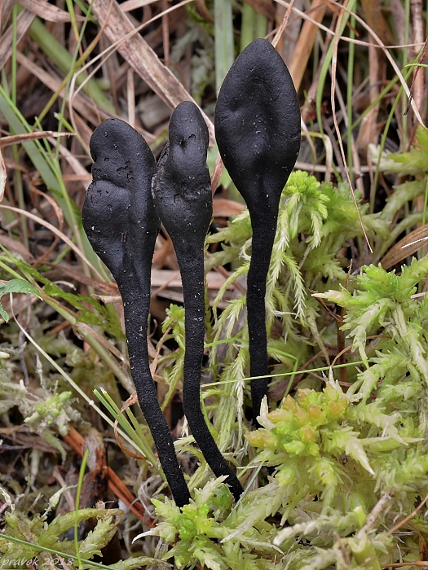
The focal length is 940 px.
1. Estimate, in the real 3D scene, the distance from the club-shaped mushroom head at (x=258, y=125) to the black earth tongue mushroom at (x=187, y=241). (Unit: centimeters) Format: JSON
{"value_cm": 2.1}
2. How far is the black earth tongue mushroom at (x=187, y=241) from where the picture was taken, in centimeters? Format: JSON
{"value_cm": 13.0}
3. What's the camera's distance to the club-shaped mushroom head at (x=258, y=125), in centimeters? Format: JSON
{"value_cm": 13.8}
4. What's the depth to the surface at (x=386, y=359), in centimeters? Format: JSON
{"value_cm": 15.2}
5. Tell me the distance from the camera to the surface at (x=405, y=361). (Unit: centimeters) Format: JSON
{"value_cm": 15.2}
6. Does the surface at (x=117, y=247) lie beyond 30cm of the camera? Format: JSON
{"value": false}
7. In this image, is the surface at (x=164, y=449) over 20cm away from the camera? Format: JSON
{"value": false}
